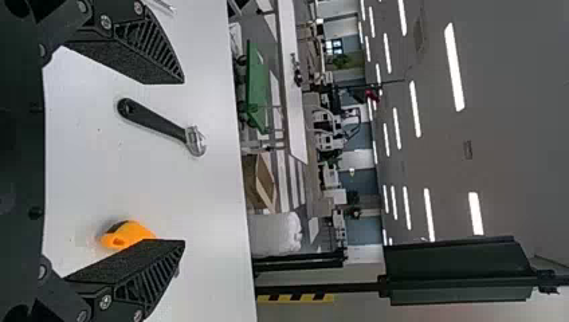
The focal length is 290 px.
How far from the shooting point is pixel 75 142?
27.4cm

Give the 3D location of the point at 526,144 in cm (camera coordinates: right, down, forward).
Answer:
(225.3, -14.8, 273.8)

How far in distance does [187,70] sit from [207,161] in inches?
6.45

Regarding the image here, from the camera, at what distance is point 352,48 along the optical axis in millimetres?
11170

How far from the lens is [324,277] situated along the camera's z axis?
258.5 cm

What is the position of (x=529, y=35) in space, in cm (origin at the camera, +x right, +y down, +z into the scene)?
(214.6, -111.1, 258.2)

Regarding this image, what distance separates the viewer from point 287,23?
1747mm

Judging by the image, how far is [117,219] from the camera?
31.2 cm

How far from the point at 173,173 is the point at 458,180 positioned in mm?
4927

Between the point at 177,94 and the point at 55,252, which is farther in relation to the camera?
the point at 177,94

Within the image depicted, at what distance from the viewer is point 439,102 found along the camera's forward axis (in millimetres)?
5050

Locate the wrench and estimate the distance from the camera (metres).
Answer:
(157,122), 0.383 metres

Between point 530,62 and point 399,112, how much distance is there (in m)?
5.73

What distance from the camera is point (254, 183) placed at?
291.7 cm

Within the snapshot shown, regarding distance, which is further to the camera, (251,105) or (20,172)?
(251,105)

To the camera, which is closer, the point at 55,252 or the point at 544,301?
the point at 55,252

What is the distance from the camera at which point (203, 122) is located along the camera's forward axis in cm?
53.8

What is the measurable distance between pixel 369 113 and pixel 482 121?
341.83 inches
